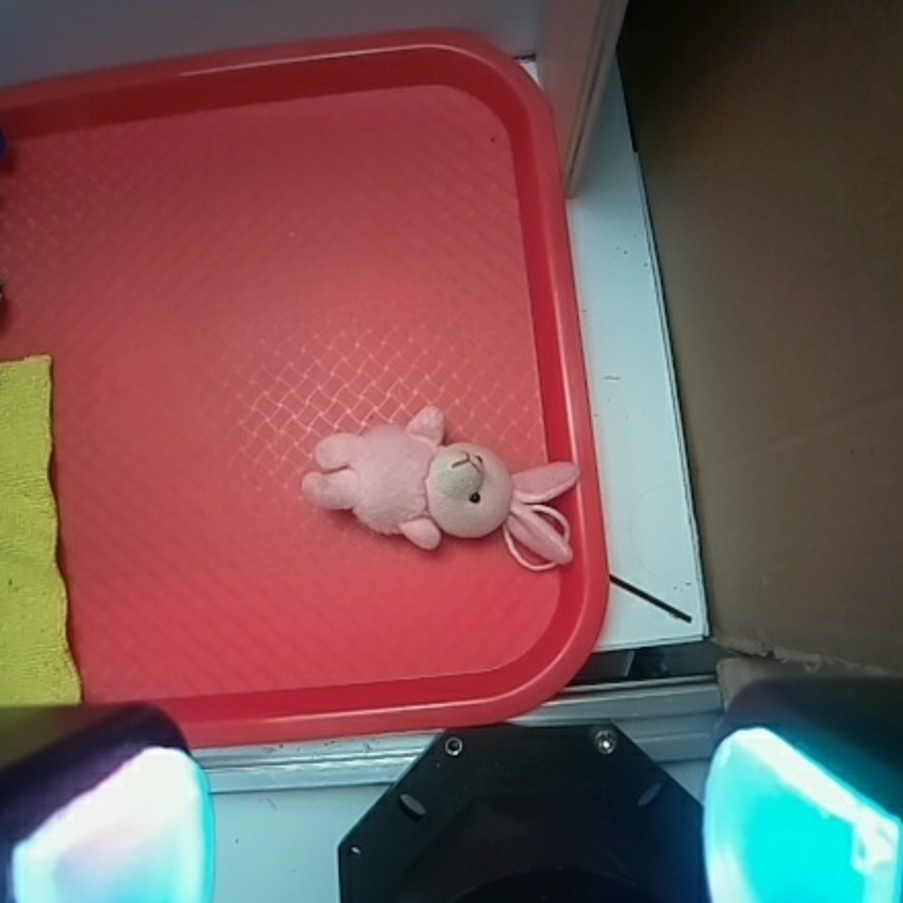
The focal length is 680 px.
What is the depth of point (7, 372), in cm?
30.4
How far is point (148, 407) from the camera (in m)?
0.301
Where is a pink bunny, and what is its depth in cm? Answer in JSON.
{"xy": [407, 483], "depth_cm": 26.4}
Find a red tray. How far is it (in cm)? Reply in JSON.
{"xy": [259, 251], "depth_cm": 30.7}
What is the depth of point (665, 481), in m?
0.297
